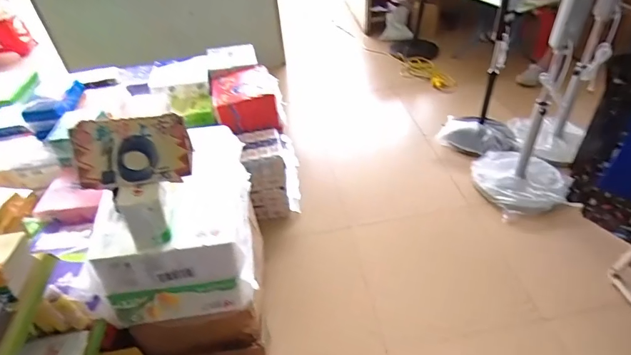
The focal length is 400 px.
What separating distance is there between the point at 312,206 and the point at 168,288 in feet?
3.436

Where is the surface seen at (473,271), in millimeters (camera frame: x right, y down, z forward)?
(753, 447, 1884)

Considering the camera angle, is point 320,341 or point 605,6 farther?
point 605,6

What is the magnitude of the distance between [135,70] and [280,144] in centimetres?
107.9

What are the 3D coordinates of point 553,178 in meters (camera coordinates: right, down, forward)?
(1.222, 0.005, 2.031)

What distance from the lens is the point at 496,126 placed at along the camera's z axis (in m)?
2.357

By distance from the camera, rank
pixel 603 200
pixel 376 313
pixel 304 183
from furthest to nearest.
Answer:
pixel 304 183 > pixel 376 313 > pixel 603 200

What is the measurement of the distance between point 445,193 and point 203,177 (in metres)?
1.354

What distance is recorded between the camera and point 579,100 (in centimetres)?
215.1

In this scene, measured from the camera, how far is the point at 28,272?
0.863m

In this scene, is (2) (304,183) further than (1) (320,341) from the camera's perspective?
Yes

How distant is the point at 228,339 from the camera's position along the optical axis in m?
1.338

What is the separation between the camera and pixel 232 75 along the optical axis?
2.087 m

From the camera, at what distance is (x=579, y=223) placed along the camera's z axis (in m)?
1.812

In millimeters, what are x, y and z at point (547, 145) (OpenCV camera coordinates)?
(1376, -189, 2350)

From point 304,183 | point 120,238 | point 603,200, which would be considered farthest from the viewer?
point 304,183

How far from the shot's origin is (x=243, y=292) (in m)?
1.113

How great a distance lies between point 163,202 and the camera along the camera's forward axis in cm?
95.5

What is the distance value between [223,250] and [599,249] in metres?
1.653

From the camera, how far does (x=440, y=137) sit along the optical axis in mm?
2357

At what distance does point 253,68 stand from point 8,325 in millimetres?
1609

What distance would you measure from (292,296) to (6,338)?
1141 millimetres

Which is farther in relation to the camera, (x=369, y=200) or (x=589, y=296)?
(x=369, y=200)
